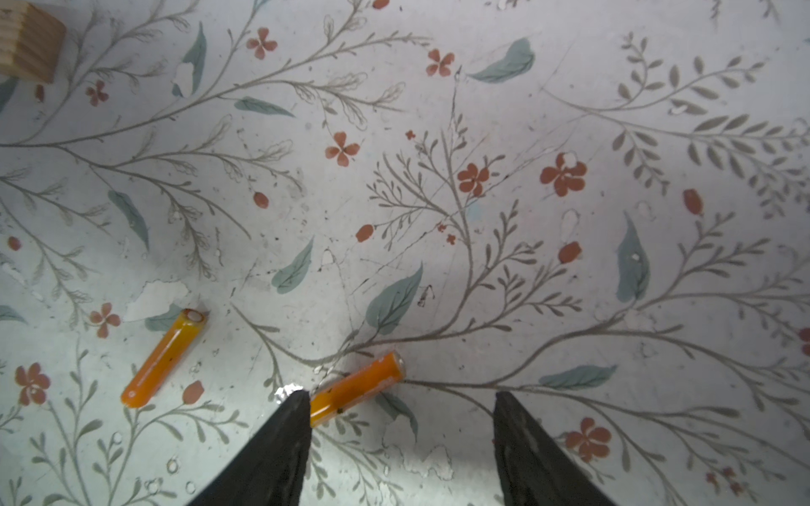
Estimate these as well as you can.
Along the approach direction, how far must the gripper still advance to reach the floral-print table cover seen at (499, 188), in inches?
Around 2.1 inches to go.
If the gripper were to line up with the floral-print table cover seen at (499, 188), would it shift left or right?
From what I can see, right.
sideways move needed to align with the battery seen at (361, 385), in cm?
Probably 1.4 centimeters to the left.
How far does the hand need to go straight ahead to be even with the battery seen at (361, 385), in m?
It's 0.013 meters.
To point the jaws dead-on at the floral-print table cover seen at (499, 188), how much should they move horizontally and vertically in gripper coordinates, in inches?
It's 1.6 inches to the right and 2.2 inches up.
